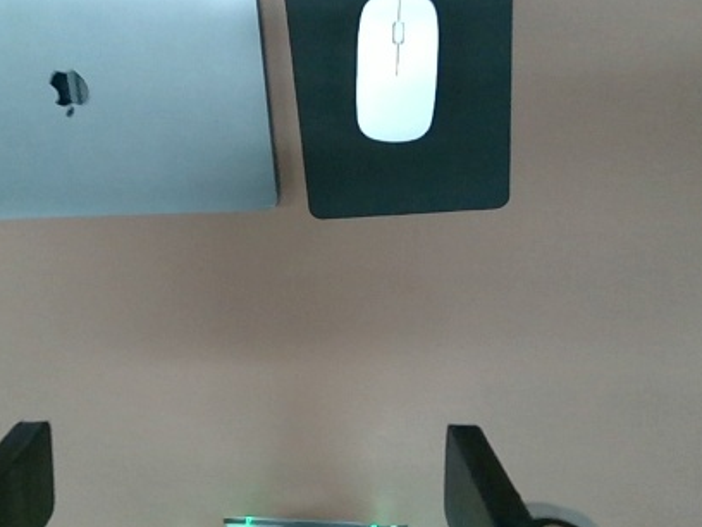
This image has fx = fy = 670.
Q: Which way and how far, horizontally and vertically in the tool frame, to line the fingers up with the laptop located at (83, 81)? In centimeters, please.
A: 15.3 to the left / 11.3 up
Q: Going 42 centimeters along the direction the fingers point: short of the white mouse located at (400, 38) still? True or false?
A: False.
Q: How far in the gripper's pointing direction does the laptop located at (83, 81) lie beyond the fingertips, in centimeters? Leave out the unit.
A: 36.4
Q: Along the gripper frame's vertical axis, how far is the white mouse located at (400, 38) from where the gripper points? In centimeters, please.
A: 14.0 up
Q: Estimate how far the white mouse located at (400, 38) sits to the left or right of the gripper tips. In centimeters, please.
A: 8.6 to the right
